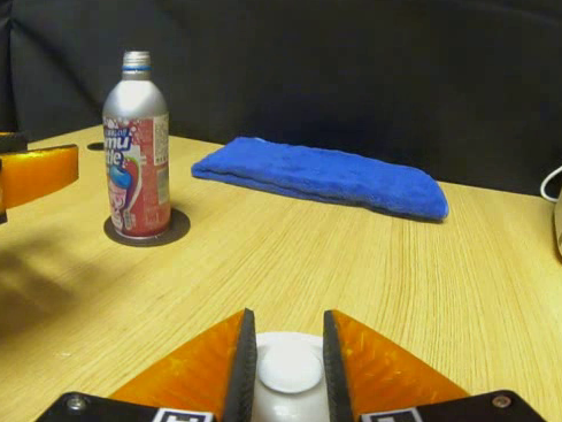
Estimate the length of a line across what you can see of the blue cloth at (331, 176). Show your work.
Physical span ≈ 36.3 cm
Edges: (209, 155), (444, 196)
Apparent span = sqrt((444 - 209)^2 + (196 - 155)^2) = 239 px
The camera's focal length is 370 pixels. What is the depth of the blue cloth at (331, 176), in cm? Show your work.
Depth = focal length * physical span / apparent span = 370 * 36.3 / 239 = 56.2 cm
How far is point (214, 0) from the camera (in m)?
0.60
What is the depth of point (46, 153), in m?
0.21
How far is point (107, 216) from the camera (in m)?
0.40
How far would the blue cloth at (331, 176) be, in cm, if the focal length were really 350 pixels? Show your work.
Depth = focal length * physical span / apparent span = 350 * 36.3 / 239 = 53.2 cm
